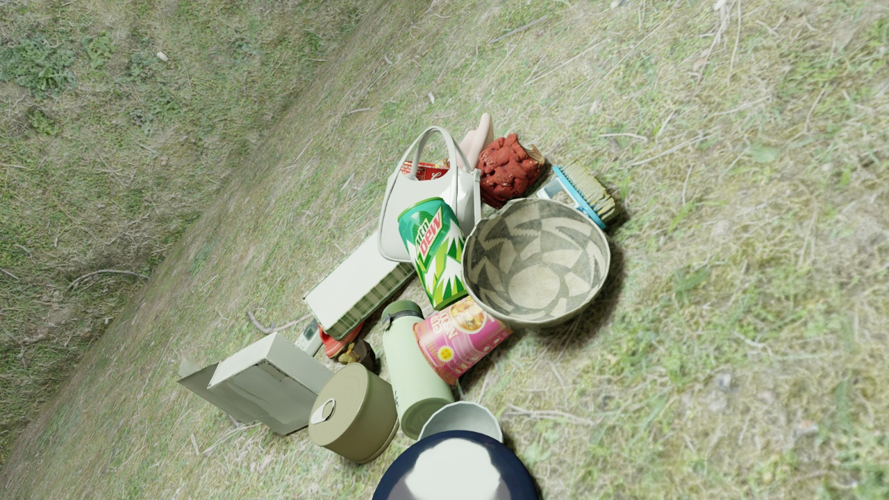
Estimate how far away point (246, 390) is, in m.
1.077
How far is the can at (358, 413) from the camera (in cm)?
93.1
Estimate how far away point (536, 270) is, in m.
0.750
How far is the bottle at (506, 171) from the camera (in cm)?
101.0
